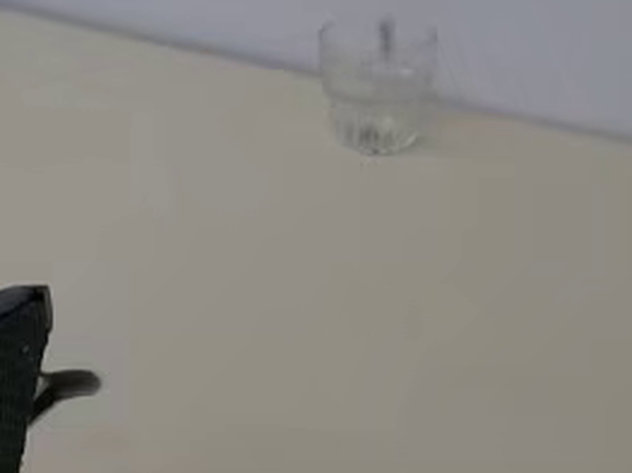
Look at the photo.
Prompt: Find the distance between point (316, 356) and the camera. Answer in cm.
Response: Estimated at 46.5 centimetres.

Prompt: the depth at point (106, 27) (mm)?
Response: Point (106, 27) sits about 851 millimetres away.

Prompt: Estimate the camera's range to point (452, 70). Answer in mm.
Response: Approximately 699 millimetres.

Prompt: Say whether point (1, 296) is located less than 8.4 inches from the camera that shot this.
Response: yes

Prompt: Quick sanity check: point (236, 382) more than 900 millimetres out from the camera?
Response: no

